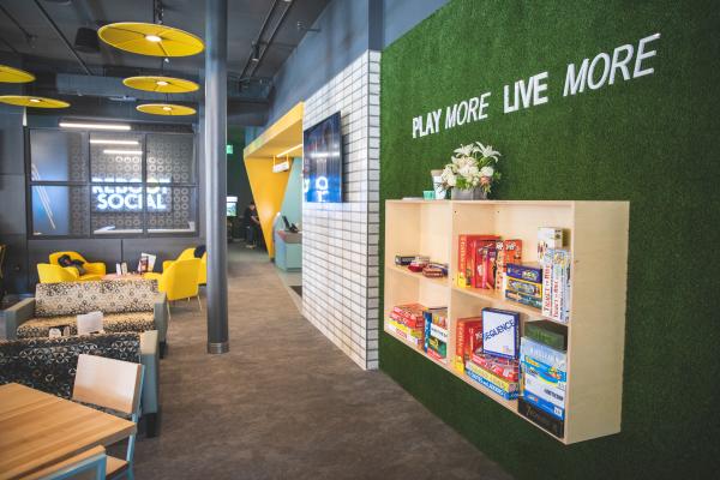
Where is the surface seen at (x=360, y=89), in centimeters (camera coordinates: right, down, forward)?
(1, -153, 521)

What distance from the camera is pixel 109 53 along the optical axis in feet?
30.3

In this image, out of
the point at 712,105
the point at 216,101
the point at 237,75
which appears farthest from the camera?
the point at 237,75

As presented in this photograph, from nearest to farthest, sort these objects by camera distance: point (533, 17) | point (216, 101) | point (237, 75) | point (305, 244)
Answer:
1. point (533, 17)
2. point (216, 101)
3. point (305, 244)
4. point (237, 75)

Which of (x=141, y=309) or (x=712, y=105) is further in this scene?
(x=141, y=309)

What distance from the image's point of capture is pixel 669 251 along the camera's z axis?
2.20m

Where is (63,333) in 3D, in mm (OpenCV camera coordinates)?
(-2458, 770, 4230)

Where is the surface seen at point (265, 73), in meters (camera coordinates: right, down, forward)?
(-1.88, -3.32, 10.20)

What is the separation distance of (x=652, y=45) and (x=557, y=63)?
585 millimetres

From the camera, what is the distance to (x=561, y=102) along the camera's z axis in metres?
2.76

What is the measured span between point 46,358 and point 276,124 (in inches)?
261

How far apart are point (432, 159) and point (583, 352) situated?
2195 millimetres

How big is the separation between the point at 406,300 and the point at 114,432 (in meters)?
2.55

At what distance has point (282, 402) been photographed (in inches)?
172

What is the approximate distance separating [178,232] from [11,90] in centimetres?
388

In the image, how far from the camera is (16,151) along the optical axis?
9.30 metres

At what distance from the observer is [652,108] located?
2.25 metres

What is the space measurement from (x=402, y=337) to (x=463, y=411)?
0.69m

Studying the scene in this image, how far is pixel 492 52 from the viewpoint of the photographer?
330 centimetres

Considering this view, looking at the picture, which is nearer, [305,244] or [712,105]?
[712,105]

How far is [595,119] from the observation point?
254 centimetres

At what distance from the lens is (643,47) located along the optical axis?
2.27 meters
